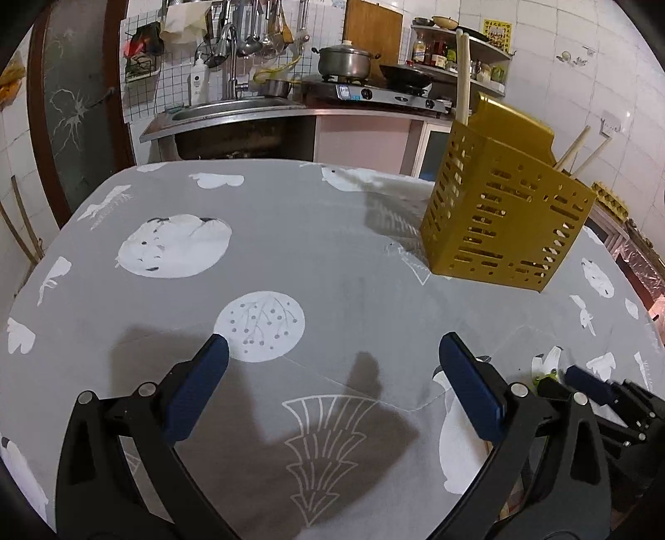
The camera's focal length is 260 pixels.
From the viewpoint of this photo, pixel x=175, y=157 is 0.755 m away.
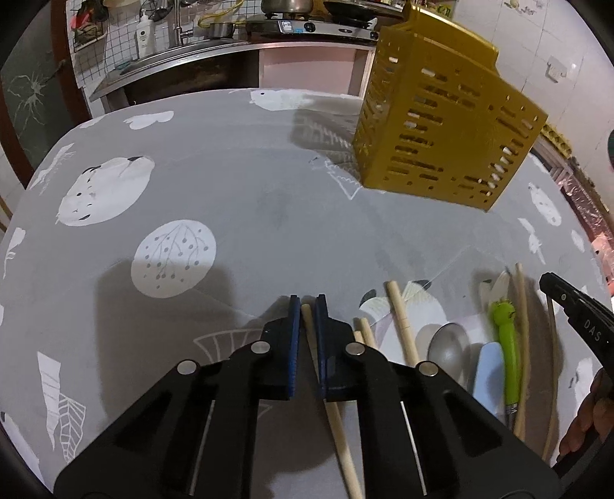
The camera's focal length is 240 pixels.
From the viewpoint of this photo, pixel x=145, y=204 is 0.153 m away.
